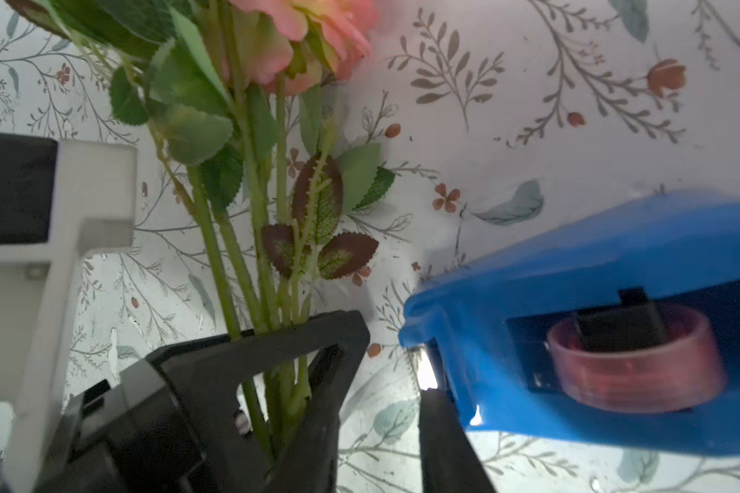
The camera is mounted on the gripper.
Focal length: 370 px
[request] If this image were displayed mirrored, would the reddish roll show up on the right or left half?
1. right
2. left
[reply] 2.
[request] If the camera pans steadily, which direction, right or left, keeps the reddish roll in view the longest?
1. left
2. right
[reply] 2.
